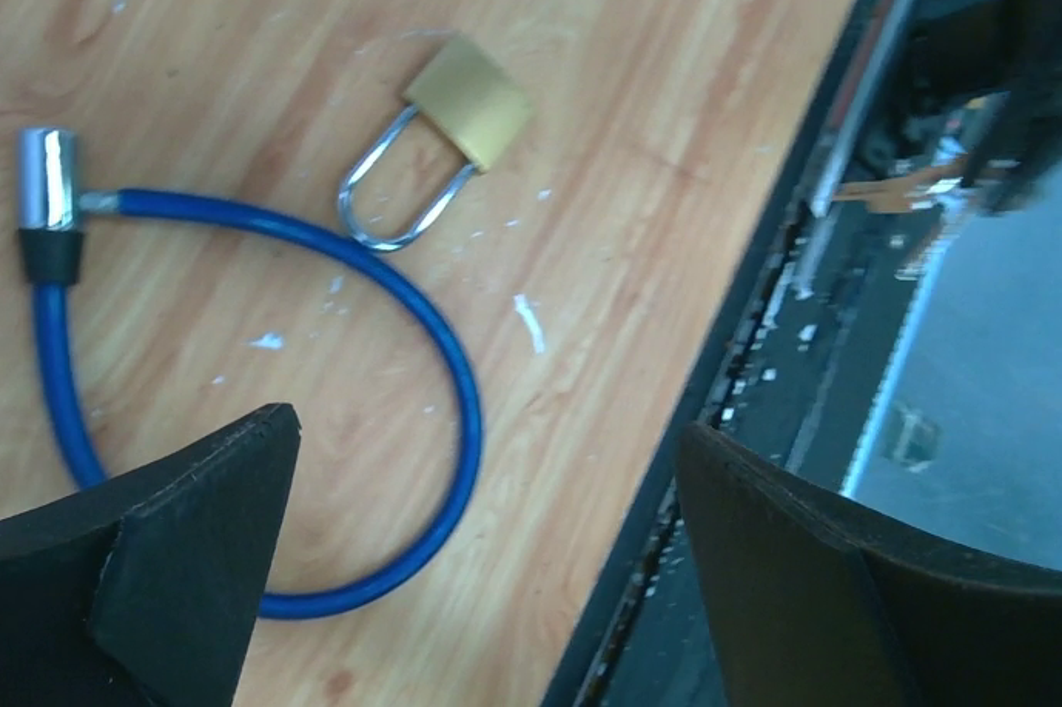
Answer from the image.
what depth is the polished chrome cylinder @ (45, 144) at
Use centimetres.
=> 25.7 cm from the camera.
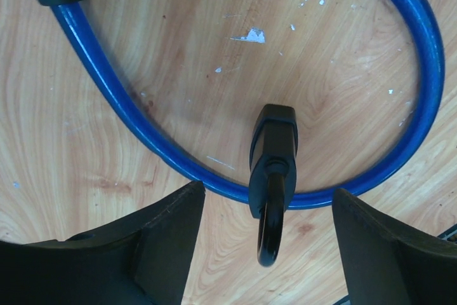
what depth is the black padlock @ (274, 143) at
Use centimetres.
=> 14.4 cm from the camera.
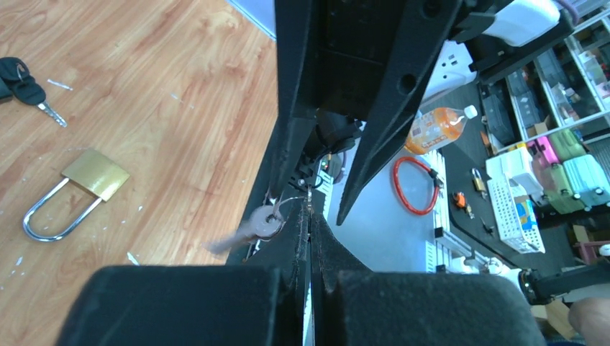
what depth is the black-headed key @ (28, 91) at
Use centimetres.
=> 36.2 cm from the camera.
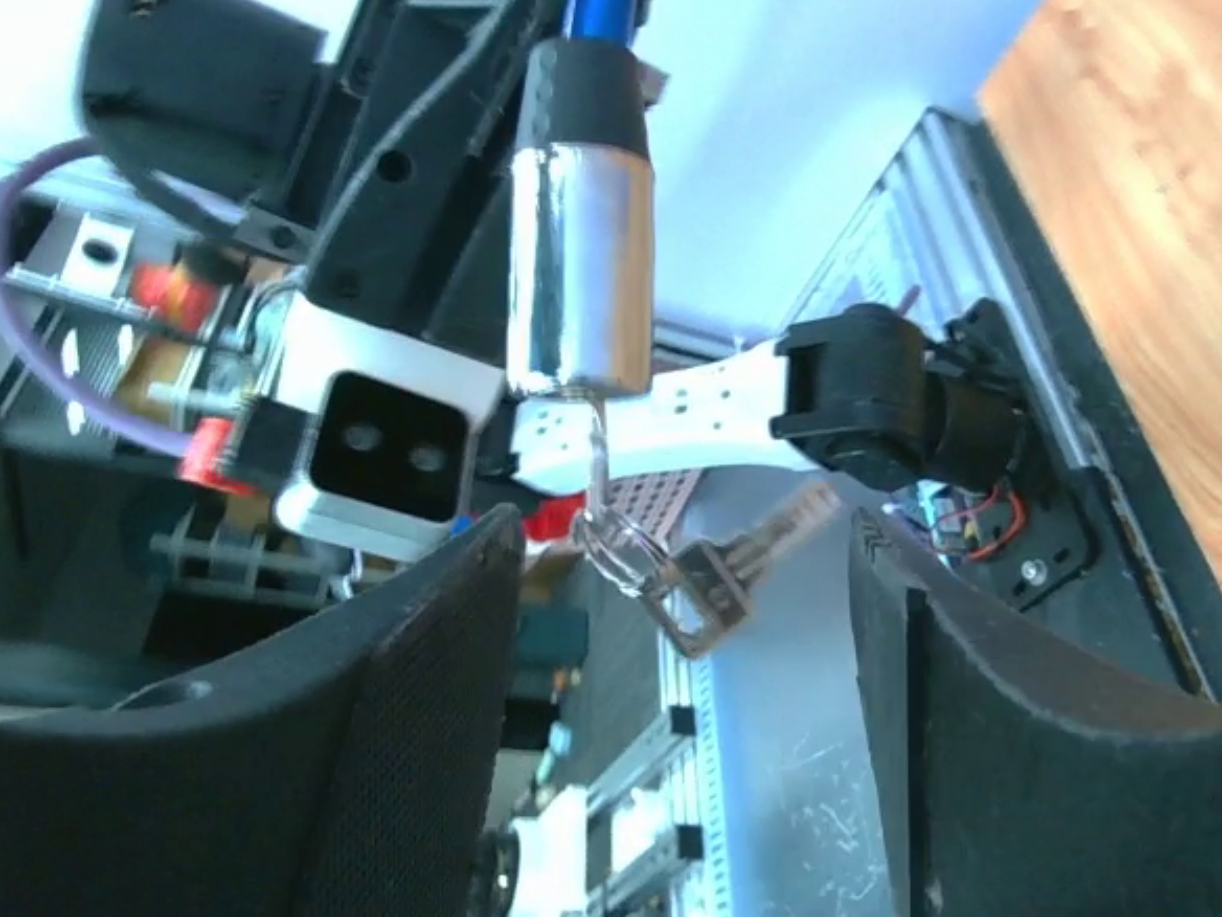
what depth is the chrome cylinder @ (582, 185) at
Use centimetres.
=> 14.5 cm from the camera.
